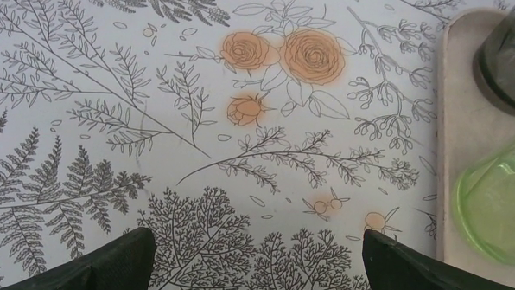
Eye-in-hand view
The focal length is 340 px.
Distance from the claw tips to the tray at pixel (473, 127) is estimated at 14.9 cm.
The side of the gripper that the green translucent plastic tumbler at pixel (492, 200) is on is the right.
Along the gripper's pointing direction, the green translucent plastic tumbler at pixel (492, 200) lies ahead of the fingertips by 1.6 cm.
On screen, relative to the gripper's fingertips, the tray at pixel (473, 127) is higher.
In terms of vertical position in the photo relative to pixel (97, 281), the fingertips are further up.
